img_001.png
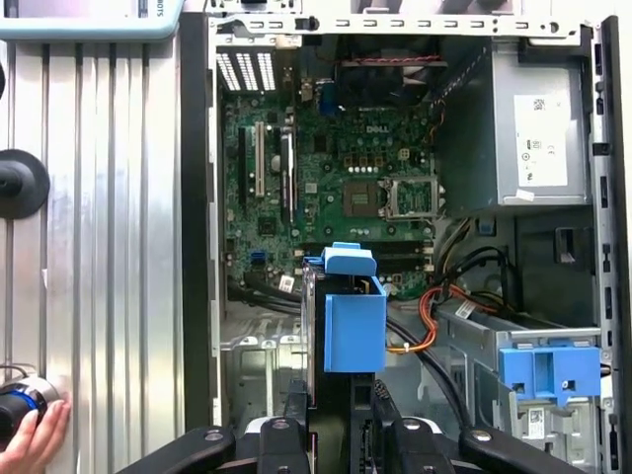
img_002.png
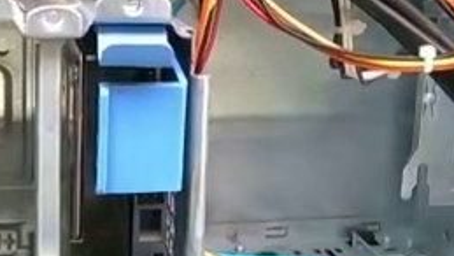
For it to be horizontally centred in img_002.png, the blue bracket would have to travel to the right.
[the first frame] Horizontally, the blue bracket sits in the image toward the right.
